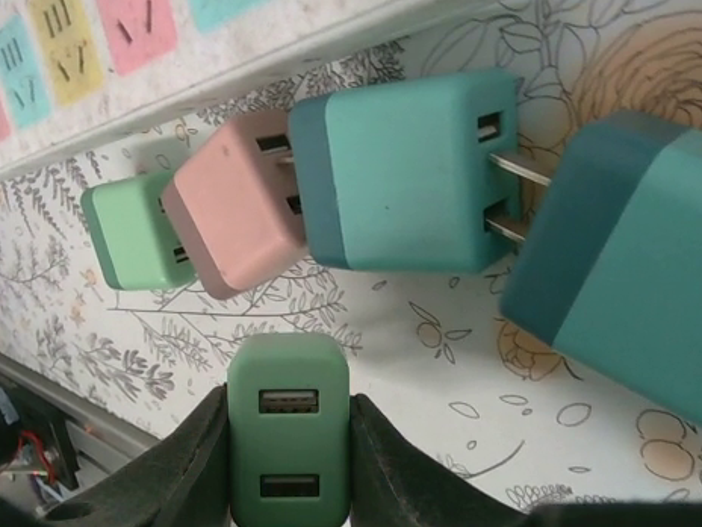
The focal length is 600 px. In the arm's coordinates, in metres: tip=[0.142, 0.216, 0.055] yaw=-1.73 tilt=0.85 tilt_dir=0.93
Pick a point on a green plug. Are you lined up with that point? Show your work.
Green plug: at (288, 456)
Where the gripper would land if lowered straight down: (398, 342)
Error right in the image ≈ 0.018 m (measured in the arm's xy plane; from this camera angle, the point appears left of the landing spot)
Error up in the image ≈ 0.005 m (measured in the arm's xy plane; from this camera angle, the point appears below the landing spot)
Image right, in the arm's axes = (cos(yaw), sin(yaw)) = (cos(-1.73), sin(-1.73)) = (-0.159, -0.987)
Image up, in the arm's axes = (-sin(yaw), cos(yaw)) = (0.987, -0.159)
Move = error right × image right + error up × image up = 0.018 × (-0.159, -0.987) + 0.005 × (0.987, -0.159) = (0.002, -0.019) m
New position = tip + move = (0.142, 0.216) + (0.002, -0.019) = (0.144, 0.197) m
Distance to move = √(0.002² + (-0.019)²) = 0.019 m
Lined up (within 0.02 m)? 0.019 < 0.02, so yes
